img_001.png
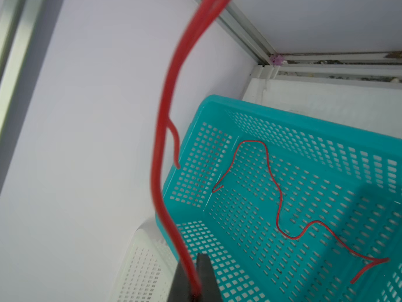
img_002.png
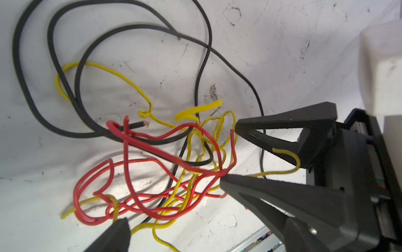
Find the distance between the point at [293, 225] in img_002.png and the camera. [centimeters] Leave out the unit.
8.7

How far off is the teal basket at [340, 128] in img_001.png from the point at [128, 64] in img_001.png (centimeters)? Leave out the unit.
30.9

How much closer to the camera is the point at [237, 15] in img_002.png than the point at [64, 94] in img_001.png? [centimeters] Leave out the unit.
7.8

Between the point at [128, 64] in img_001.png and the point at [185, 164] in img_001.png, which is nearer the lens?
point at [128, 64] in img_001.png

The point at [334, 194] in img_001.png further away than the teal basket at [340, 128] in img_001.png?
yes

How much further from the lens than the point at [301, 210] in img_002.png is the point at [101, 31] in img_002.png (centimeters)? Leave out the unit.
4.2

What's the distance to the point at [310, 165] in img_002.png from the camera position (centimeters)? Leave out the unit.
17.4

